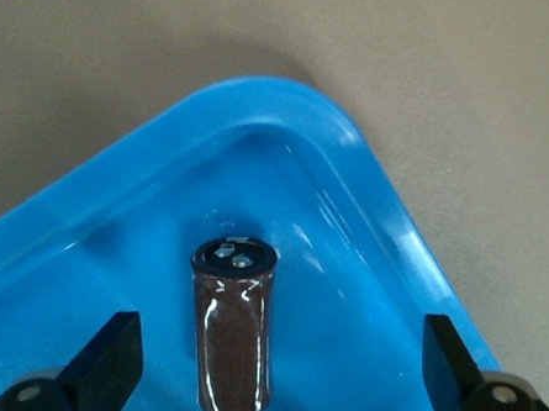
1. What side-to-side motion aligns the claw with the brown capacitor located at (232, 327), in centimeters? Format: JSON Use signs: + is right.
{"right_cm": -1.7}
